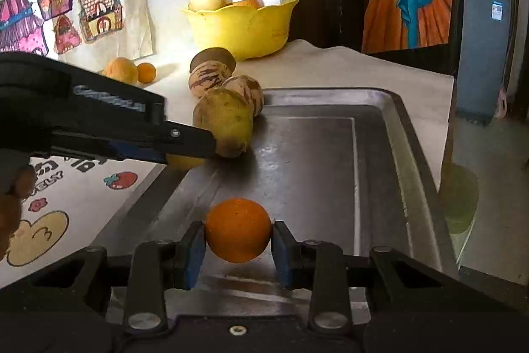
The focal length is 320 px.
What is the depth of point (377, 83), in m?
0.399
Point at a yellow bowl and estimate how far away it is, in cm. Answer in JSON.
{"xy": [240, 29], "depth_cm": 46.7}
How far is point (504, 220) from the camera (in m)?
0.882
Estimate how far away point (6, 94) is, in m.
0.092
